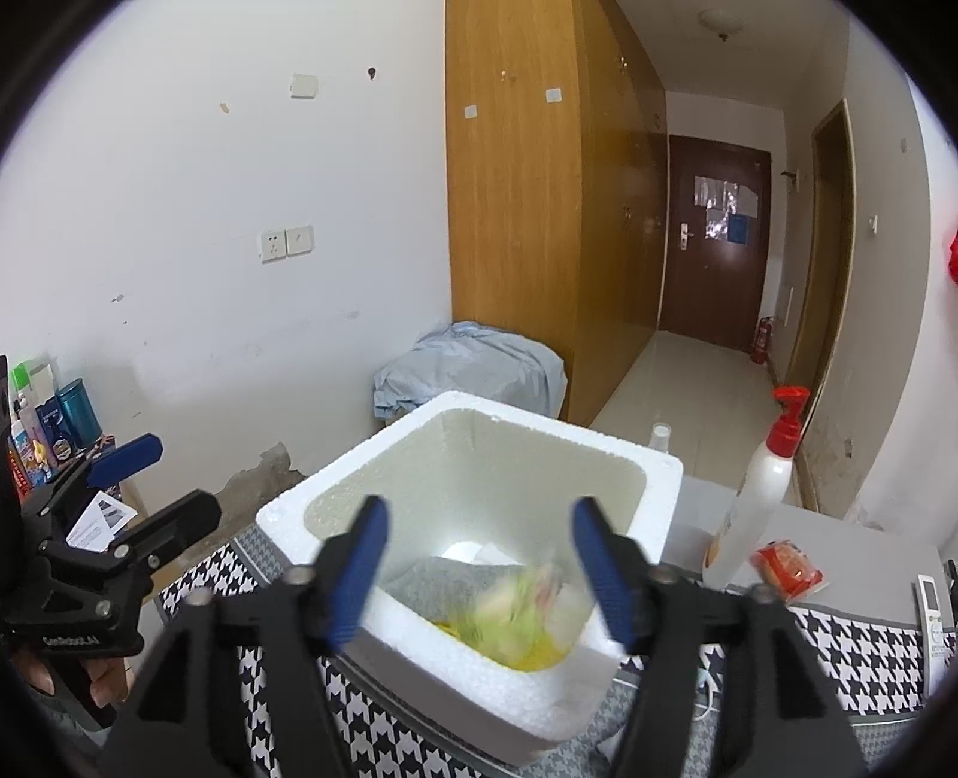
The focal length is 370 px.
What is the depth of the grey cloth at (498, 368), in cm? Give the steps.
True span: about 68.8 cm
Edge pixels: (380, 370), (563, 368)
Span in pixels = sqrt((563 - 380)^2 + (370 - 368)^2) = 183 px
Distance = focal length * true span / span in pixels = 370 * 68.8 / 183 = 139.1 cm
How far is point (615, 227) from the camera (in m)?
1.493
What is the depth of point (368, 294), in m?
1.222
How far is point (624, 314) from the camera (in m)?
1.995
